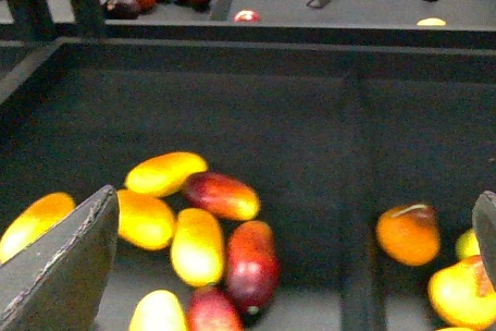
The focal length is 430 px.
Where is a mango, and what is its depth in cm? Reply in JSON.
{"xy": [159, 175], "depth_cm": 64.9}
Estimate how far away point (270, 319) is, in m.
0.508
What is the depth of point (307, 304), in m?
0.519
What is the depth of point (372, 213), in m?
0.635
